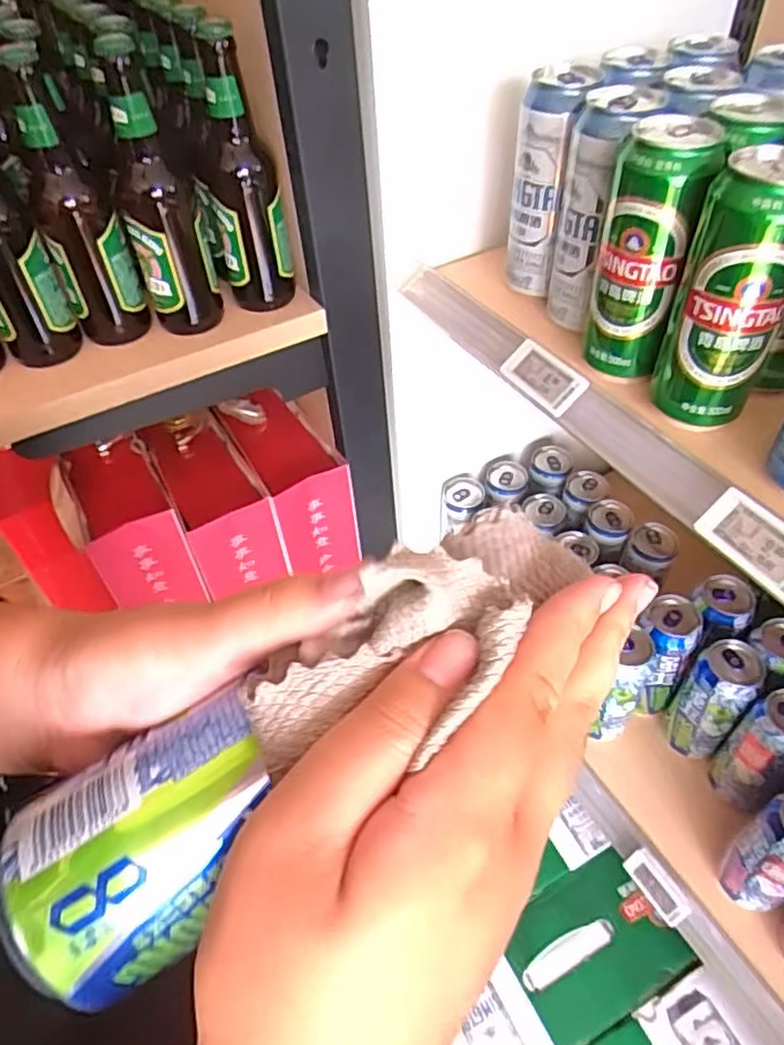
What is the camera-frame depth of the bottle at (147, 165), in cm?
53.9
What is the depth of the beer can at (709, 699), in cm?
73.0
